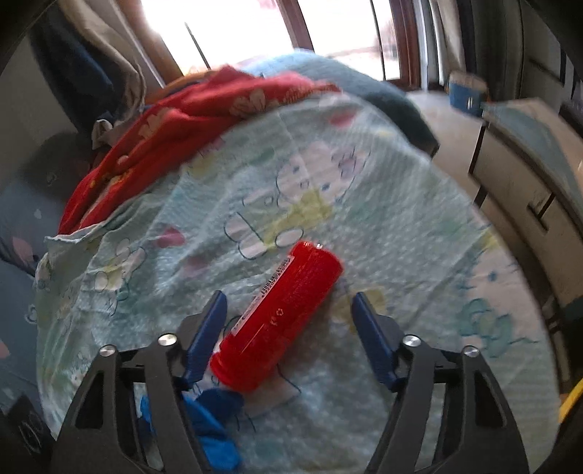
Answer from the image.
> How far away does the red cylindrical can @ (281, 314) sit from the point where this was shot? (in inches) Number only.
4
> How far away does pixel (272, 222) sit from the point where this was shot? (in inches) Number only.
7
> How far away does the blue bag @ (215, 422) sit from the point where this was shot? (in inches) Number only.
3
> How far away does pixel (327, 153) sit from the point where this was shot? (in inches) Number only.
8
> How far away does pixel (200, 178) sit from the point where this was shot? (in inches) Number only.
9
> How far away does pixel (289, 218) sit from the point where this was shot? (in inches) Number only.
7
